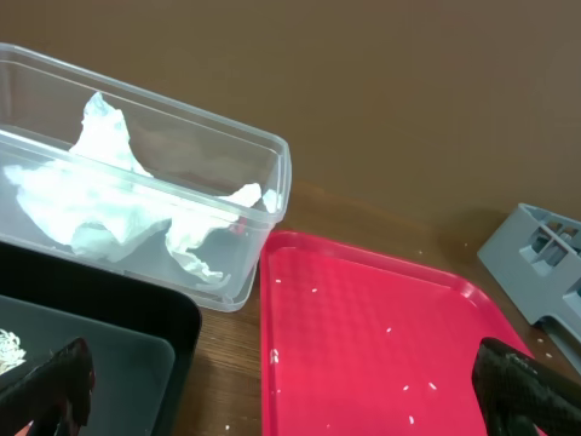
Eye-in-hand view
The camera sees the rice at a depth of 0.239 m.
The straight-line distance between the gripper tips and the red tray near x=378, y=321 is 0.321 m.
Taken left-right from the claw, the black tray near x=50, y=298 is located 0.166 m left.
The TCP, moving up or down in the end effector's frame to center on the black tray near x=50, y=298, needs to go 0.099 m down.
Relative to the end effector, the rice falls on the left.
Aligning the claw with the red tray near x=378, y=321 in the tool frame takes 0.092 m right and 0.194 m down.
